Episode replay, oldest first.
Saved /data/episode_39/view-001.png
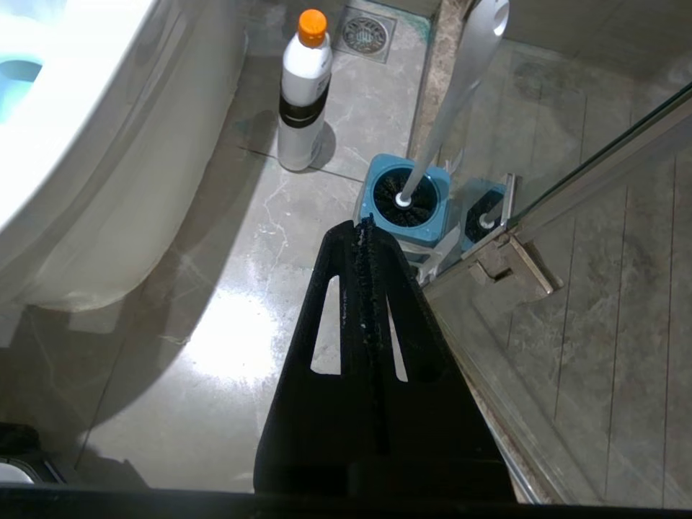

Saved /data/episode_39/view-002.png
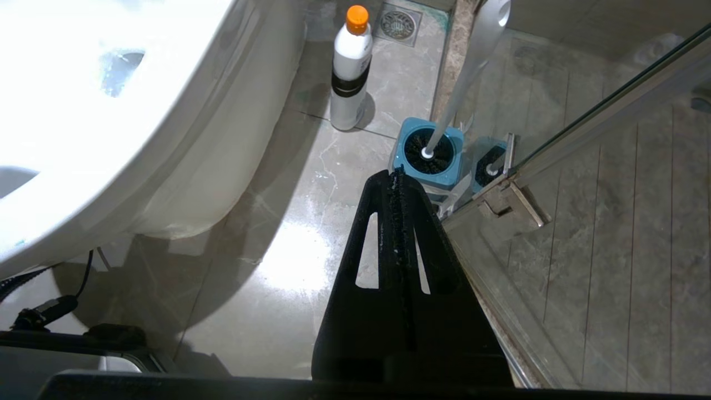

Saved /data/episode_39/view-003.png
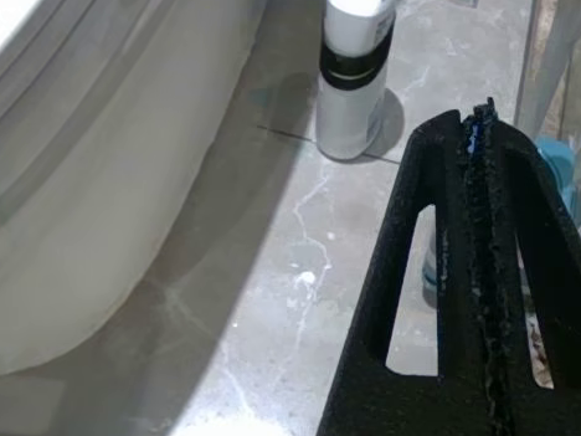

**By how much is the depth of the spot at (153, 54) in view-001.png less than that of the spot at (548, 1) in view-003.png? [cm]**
51.4

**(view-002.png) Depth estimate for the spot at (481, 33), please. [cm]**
32.8

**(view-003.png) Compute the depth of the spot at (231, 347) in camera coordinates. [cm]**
73.0

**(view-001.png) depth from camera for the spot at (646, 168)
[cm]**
26.4

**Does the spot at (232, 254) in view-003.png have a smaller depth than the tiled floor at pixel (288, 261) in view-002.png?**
no

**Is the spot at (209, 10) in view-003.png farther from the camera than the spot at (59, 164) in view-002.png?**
yes

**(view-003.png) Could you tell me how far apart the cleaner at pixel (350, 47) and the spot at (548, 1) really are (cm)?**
32.2

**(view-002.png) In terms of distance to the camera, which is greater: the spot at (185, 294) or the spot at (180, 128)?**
spot at (185, 294)

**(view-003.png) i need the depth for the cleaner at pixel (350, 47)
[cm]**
65.8

